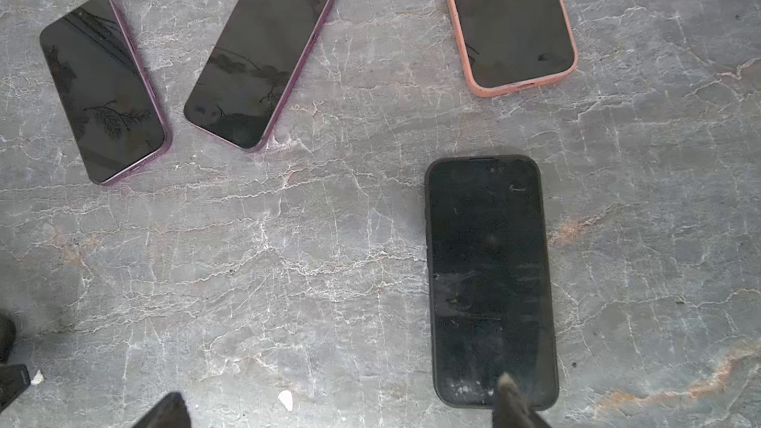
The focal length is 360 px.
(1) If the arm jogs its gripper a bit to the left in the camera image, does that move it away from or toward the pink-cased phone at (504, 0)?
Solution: away from
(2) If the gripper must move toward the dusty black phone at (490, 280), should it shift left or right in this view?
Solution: right
